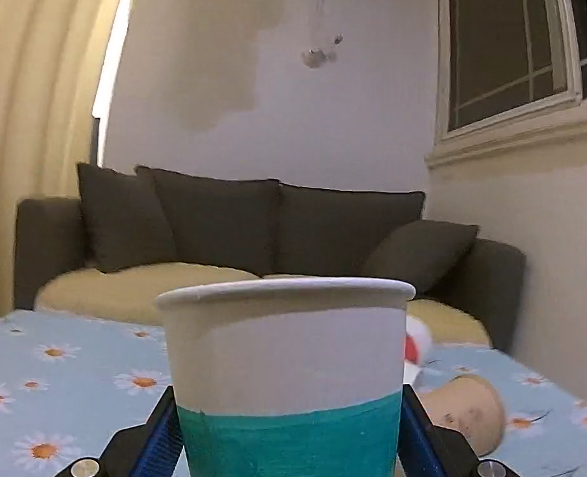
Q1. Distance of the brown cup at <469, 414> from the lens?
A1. It's about 22.7 cm away.

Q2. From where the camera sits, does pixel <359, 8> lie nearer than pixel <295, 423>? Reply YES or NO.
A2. NO

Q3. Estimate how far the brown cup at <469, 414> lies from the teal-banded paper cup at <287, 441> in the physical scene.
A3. Somewhere around 21.0 cm.

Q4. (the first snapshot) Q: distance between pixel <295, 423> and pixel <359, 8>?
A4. It's about 180.9 cm.

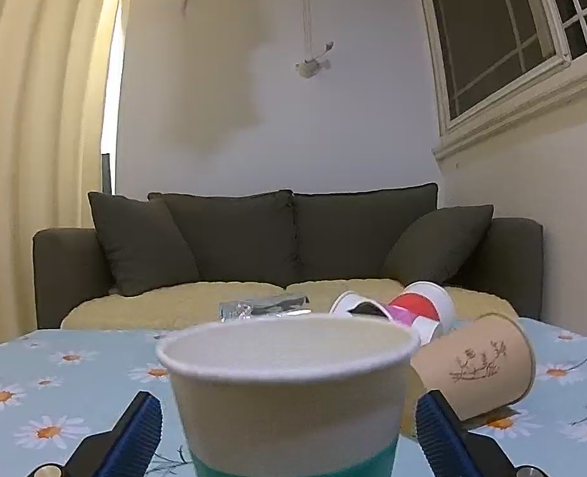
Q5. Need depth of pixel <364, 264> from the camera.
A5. The depth is 131.6 cm.

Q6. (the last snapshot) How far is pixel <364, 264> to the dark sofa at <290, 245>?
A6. Just about 26.6 cm.

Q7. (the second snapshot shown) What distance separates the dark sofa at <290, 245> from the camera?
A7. Around 137.3 cm.

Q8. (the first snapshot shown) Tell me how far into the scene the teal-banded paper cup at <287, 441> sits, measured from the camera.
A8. Looks like 7.3 cm.

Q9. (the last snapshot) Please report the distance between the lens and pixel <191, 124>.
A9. 155.4 cm or so.

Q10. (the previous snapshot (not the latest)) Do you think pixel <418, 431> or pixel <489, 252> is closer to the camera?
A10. Pixel <418, 431> is nearer the lens.

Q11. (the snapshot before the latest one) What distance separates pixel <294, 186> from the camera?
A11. Depth: 144.6 cm.

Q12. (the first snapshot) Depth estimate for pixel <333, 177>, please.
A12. Its depth is about 154.5 cm.

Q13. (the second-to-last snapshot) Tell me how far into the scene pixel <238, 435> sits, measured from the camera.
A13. Maybe 7.4 cm.

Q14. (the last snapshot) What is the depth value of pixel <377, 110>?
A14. Looks like 155.6 cm.

